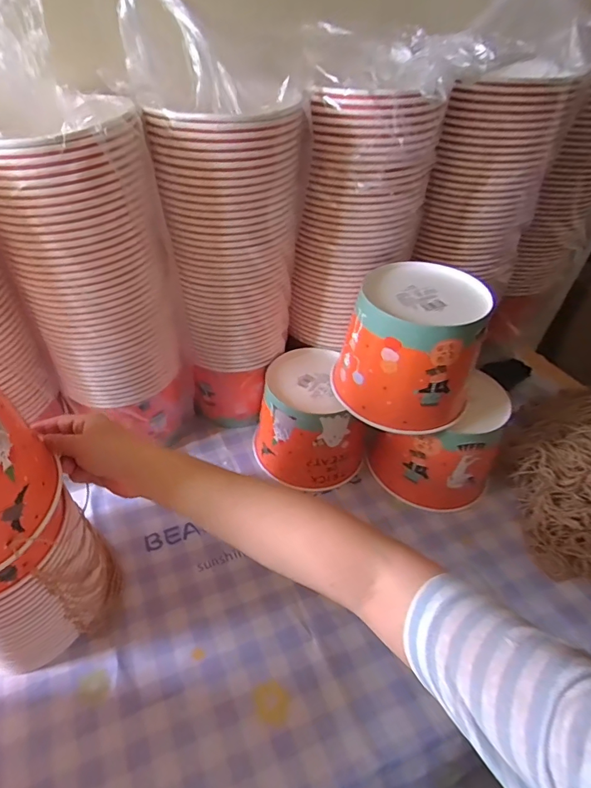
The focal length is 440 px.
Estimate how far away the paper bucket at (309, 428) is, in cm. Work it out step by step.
Endpoints: (309, 348), (309, 492)
Physical size: about 19.6 cm
Size in the image = 492 - 348 = 144 px
Depth = focal length * physical size / size in the image = 440 * 19.6 / 144 = 59.9 cm
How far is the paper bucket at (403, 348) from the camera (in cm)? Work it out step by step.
Endpoints: (437, 263), (383, 430)
Physical size: about 19.8 cm
Size in the image = sqrt((437 - 383)^2 + (430 - 263)^2) = 176 px
Depth = focal length * physical size / size in the image = 440 * 19.8 / 176 = 49.5 cm
